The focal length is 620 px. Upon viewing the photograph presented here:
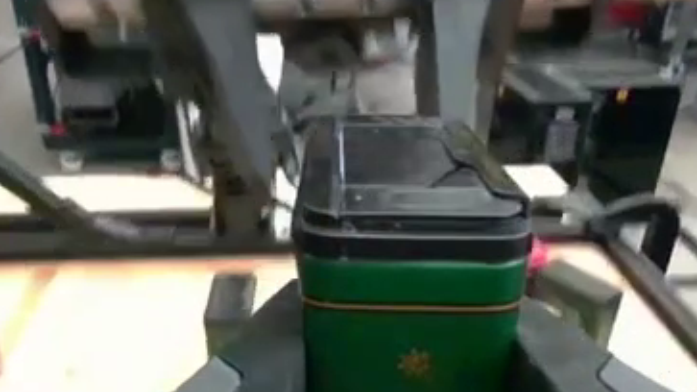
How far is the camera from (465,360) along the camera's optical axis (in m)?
0.081

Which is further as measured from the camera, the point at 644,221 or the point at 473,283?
the point at 644,221

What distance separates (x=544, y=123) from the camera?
2.151 metres

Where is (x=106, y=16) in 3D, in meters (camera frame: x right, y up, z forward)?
(-0.074, 0.054, 0.187)

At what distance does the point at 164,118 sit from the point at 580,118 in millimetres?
1660

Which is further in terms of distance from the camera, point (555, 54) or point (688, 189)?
point (688, 189)

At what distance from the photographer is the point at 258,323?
8.5 cm

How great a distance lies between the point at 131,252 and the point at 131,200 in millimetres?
119

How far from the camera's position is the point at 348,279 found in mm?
78

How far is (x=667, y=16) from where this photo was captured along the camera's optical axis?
4.283 m

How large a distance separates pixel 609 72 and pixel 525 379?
2.626 m

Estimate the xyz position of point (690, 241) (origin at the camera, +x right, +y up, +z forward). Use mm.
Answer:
(1253, -166, 2296)

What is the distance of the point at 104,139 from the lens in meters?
2.668

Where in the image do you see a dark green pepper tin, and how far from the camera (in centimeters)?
(411, 348), 8.0 centimeters

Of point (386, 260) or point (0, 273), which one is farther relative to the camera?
point (0, 273)

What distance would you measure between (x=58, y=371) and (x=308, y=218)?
46.2 cm

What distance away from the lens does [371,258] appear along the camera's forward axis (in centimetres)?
7.8

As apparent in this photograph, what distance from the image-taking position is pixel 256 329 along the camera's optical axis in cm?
8.3
